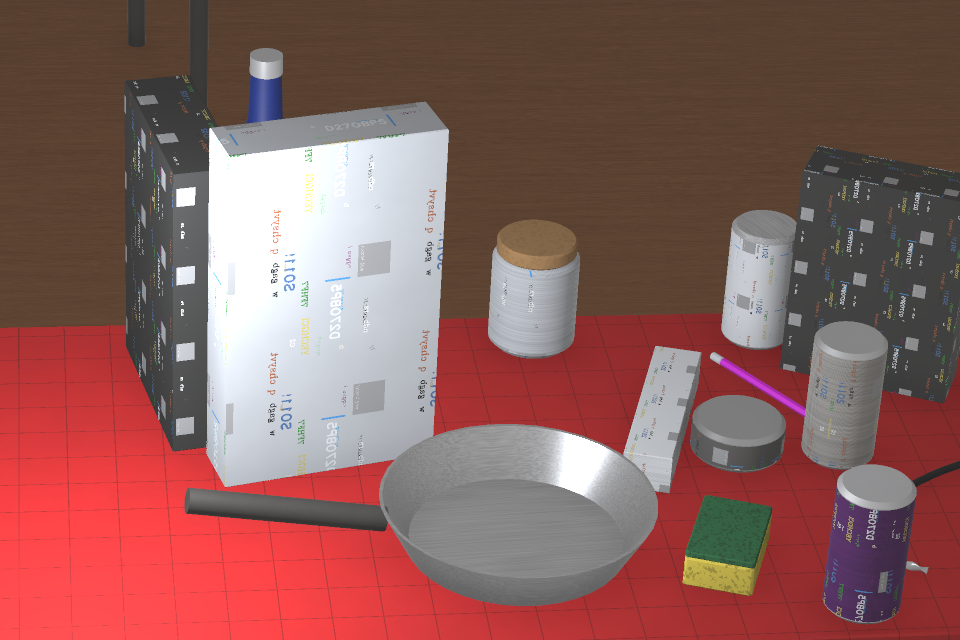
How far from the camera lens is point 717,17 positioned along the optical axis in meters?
5.218

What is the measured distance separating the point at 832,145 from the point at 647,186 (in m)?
0.340

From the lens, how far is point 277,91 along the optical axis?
2.809 meters

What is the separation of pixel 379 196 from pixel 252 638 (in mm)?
393

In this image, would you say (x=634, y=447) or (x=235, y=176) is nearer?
(x=235, y=176)

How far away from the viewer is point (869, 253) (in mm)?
2869

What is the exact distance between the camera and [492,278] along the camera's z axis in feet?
9.639

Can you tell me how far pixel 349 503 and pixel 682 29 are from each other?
8.716ft

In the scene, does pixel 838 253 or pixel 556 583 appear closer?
pixel 556 583

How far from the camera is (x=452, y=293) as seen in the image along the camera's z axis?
4.356 meters

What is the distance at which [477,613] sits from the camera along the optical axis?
8.483 feet

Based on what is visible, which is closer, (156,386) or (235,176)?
(235,176)

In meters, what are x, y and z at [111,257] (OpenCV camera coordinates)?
(-0.522, -0.089, 4.395)

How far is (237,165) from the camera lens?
2.574 metres

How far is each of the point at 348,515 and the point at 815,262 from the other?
0.548 meters

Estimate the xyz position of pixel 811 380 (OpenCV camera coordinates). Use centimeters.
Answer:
(29.8, 5.4, 278.7)

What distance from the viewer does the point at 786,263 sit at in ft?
9.650
